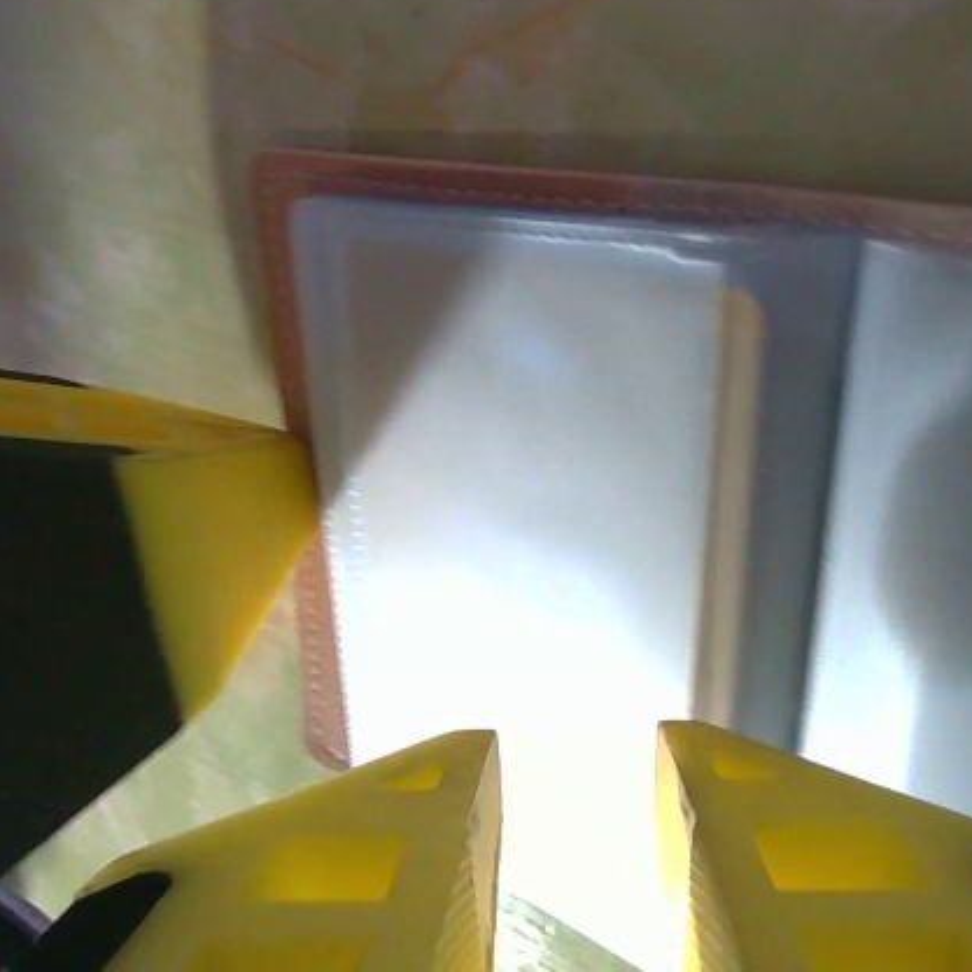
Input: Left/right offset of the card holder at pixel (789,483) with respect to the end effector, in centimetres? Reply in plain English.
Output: The sideways correction needed to align the end effector with the card holder at pixel (789,483) is 2.2 centimetres to the right.
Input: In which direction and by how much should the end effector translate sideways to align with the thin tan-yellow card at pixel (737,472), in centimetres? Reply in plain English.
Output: Taken left-right from the claw, the thin tan-yellow card at pixel (737,472) is located 1.7 centimetres to the right.
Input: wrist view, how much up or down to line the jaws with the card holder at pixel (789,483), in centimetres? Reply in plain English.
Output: In the wrist camera image, the vertical offset of the card holder at pixel (789,483) from the gripper's pointing line is 2.5 centimetres up.
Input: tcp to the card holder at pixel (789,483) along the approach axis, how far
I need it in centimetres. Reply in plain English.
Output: The approach depth from the fingertips to the card holder at pixel (789,483) is about 1.5 centimetres.
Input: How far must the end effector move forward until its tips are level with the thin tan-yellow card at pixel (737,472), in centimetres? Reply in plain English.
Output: Moving straight along its axis, the tool tip reaches the level of the thin tan-yellow card at pixel (737,472) after 1.8 centimetres.
